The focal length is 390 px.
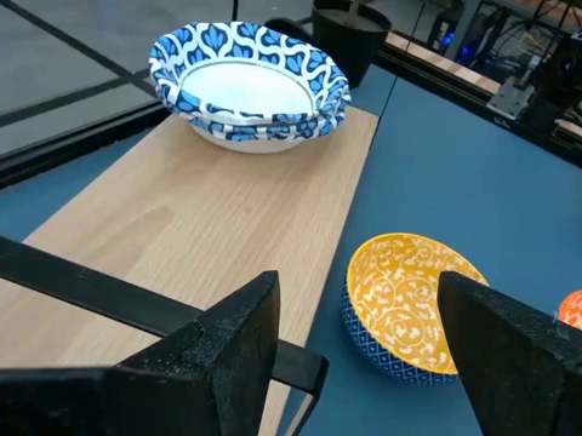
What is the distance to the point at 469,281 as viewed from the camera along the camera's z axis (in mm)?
94

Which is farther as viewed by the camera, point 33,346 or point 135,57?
point 135,57

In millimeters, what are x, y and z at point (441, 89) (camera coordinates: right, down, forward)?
(279, -239, 705)

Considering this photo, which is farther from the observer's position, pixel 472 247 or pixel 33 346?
pixel 472 247

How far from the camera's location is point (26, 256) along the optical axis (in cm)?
11.4

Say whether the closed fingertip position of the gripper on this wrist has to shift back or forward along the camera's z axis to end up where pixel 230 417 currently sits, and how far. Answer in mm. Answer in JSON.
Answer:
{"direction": "back", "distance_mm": 38}

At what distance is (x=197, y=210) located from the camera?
1.052 feet

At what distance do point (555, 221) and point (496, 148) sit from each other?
0.531 ft

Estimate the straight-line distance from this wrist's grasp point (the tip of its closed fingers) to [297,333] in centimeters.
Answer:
16.2

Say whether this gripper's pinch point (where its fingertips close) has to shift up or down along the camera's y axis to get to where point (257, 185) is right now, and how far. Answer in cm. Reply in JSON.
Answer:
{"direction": "up", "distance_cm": 4.9}

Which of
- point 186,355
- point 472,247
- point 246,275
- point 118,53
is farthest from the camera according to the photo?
point 118,53

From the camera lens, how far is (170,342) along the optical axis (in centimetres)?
6.9

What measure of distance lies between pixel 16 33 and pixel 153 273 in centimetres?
253.5

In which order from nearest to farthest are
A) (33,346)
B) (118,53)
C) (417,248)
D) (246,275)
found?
(33,346) < (246,275) < (417,248) < (118,53)

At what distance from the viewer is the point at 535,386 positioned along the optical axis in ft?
0.205

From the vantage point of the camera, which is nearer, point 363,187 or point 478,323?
point 478,323

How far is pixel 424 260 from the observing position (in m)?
0.333

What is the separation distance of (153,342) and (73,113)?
6.115 feet

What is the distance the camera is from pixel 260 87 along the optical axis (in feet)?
1.400

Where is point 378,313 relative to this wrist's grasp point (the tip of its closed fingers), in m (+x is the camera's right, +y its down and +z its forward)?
(0.052, 0.057, 0.205)

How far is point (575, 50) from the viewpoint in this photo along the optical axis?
1.713 feet

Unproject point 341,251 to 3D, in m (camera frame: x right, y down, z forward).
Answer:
(0.050, 0.033, 0.386)

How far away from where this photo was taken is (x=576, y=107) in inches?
23.94

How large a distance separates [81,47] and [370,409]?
8.187 feet

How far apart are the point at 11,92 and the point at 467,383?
2.221 metres

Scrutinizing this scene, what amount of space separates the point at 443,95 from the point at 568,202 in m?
0.293

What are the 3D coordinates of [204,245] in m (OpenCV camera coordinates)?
(-0.063, 0.020, 0.297)
